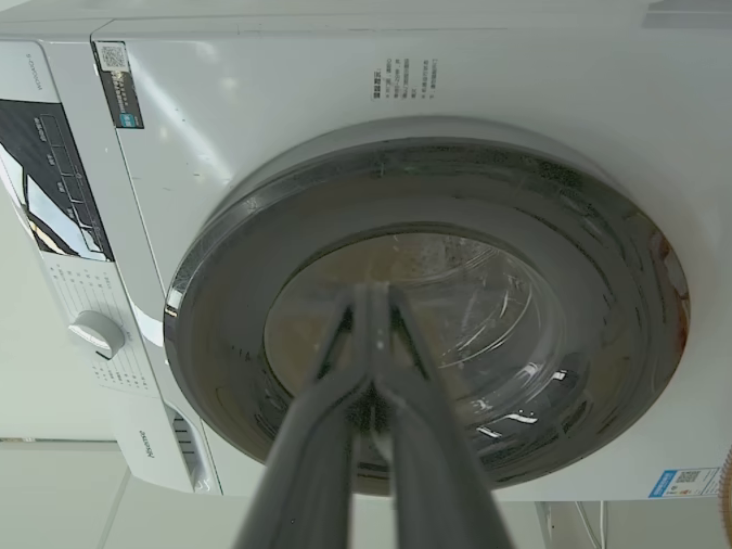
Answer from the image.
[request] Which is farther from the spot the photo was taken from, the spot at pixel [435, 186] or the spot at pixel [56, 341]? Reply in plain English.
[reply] Of the spot at pixel [435, 186] and the spot at pixel [56, 341], the one farther from the camera is the spot at pixel [56, 341].
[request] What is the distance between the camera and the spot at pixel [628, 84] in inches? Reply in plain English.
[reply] The scene depth at the spot at pixel [628, 84] is 15.3 inches.
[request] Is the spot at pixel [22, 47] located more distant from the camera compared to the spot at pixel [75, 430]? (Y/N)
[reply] N
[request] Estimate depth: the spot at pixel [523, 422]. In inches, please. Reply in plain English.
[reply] The scene depth at the spot at pixel [523, 422] is 23.6 inches.
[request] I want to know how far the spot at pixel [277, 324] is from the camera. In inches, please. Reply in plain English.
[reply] The depth of the spot at pixel [277, 324] is 20.9 inches.
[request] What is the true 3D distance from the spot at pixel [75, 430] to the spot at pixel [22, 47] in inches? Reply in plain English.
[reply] Straight-line distance, the spot at pixel [75, 430] to the spot at pixel [22, 47]: 64.5 inches.
